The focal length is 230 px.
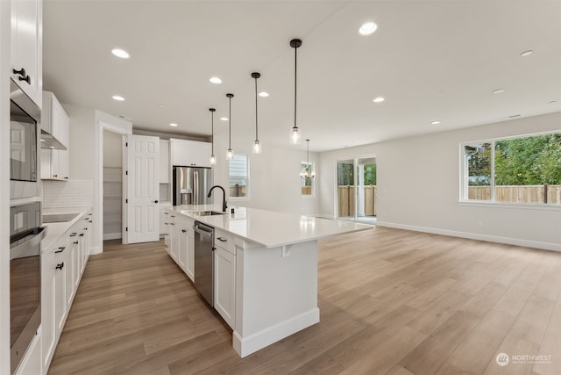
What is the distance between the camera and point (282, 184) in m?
8.39

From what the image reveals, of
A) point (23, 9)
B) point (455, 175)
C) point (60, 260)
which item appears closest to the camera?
point (23, 9)

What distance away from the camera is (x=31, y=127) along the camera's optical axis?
110 cm

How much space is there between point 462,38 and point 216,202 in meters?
6.00

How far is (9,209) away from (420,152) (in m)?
7.42

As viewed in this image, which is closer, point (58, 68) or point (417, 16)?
point (417, 16)

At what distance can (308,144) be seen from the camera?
7656mm

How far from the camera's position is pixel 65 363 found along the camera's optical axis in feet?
5.34

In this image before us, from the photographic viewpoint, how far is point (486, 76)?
299 centimetres

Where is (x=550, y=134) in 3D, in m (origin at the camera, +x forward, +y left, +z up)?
(4.56, -5.31, 1.04)

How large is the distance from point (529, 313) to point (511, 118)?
14.3ft

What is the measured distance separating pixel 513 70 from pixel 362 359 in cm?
368

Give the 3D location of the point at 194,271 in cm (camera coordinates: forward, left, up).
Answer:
(272, 102, -99)

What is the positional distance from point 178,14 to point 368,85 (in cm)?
249

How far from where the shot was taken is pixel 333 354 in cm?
174

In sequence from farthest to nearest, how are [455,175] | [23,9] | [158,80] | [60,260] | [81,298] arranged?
[455,175]
[158,80]
[81,298]
[60,260]
[23,9]

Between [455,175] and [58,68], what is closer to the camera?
[58,68]

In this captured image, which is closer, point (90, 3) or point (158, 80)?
point (90, 3)

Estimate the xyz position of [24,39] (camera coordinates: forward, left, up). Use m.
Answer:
(1.06, 1.17, 0.67)

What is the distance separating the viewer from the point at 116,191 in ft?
18.8

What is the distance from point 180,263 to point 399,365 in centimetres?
284

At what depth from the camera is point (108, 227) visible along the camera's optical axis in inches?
221

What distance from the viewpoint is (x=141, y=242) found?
5.07 metres
